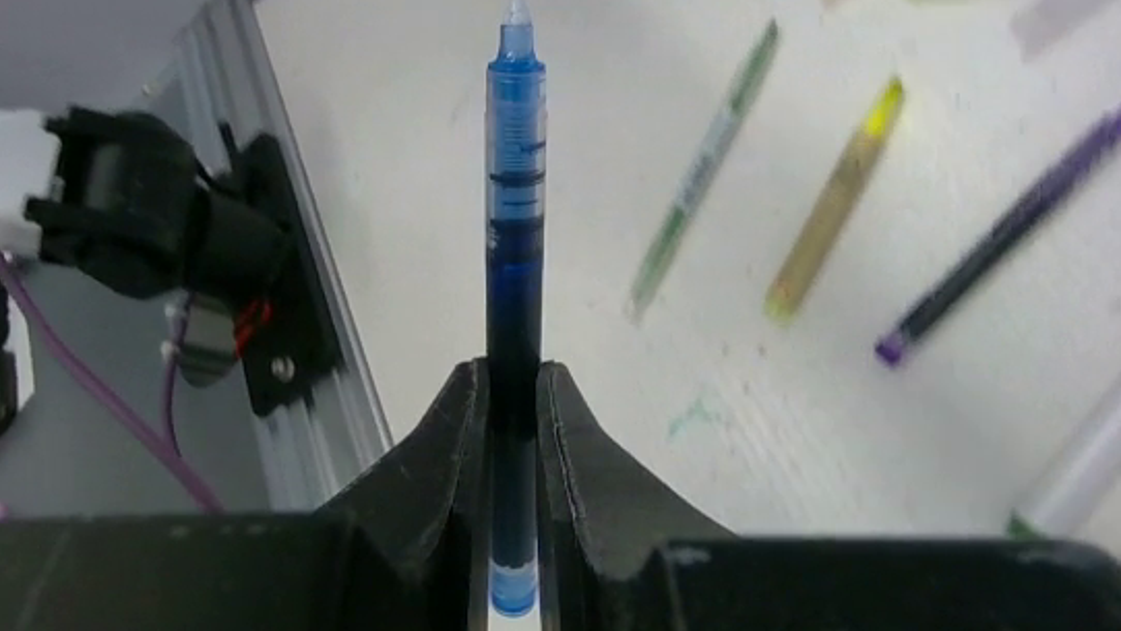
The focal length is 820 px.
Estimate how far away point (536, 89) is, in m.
0.123
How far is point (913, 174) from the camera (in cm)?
30.8
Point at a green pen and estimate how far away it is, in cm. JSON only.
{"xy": [745, 85], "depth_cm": 36.2}
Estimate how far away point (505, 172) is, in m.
0.127
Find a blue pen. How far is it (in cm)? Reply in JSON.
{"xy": [516, 75], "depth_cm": 12.1}
